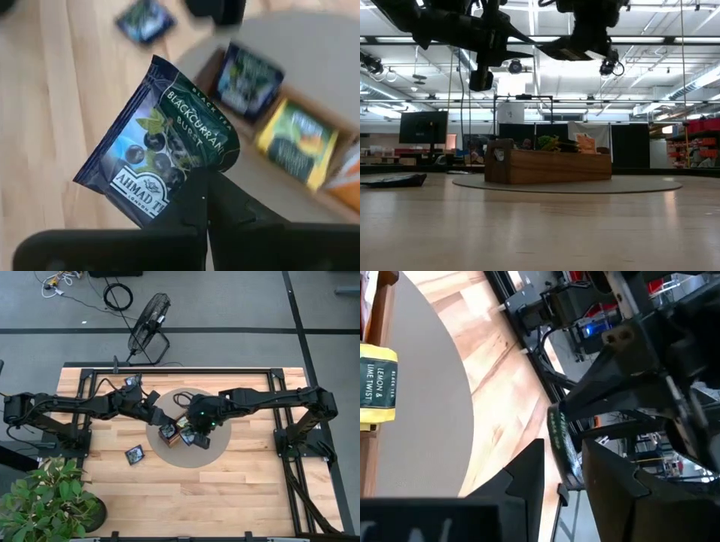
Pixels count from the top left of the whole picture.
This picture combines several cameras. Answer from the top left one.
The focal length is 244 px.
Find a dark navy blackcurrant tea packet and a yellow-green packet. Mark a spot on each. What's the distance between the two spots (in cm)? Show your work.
Dark navy blackcurrant tea packet: pixel (158, 143), depth ≈ 11.5 cm
Yellow-green packet: pixel (296, 143), depth ≈ 22.8 cm
Difference in the image plane ≈ 11.9 cm
Depth difference = 22.8 - 11.5 = 11.3 cm
Straight-line distance = √(difference in the image plane² + depth difference²) = √(11.9² + 11.3²) = 16.4 cm
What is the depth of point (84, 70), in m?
0.350
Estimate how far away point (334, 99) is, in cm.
28.4
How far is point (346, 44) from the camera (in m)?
0.292
